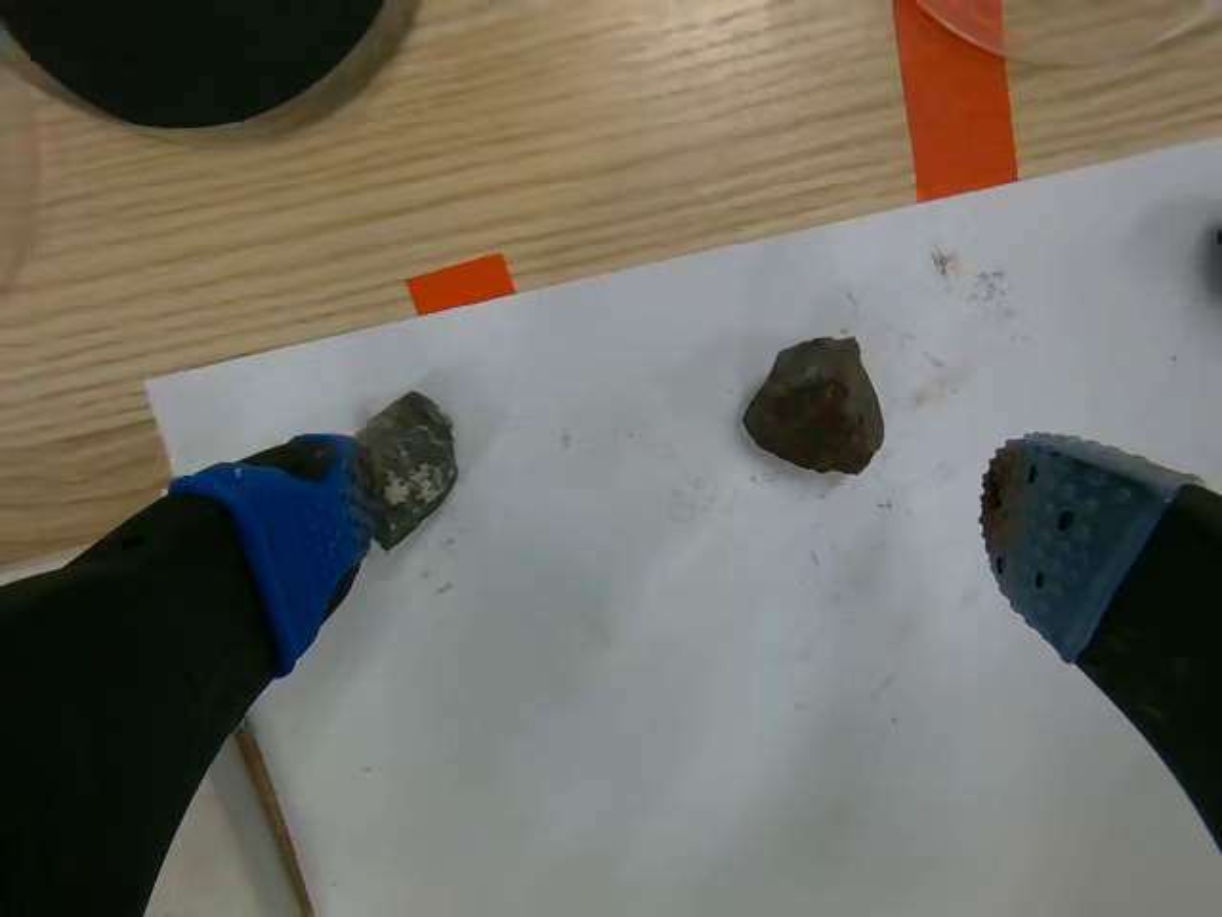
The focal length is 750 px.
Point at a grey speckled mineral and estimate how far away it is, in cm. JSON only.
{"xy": [405, 465], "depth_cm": 13.5}
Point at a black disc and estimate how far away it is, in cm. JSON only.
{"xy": [182, 46], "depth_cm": 13.4}
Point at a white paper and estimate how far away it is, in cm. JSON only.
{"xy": [764, 726], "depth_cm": 16.6}
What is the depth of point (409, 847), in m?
0.17
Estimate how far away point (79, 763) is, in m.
0.06
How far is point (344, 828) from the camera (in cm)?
16.8
